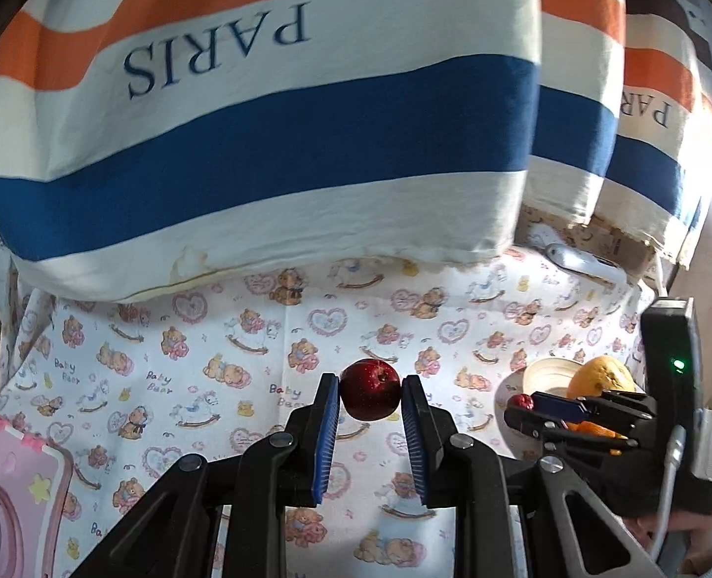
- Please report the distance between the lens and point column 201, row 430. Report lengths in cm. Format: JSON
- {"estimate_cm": 20.9}
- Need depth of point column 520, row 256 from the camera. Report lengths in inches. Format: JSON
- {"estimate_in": 11.2}
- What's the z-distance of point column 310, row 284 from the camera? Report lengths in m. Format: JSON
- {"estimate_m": 0.260}
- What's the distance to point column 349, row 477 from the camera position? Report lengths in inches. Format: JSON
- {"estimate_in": 7.8}
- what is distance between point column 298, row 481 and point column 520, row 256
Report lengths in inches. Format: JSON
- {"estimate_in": 11.8}
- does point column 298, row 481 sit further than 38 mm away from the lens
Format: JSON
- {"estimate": true}
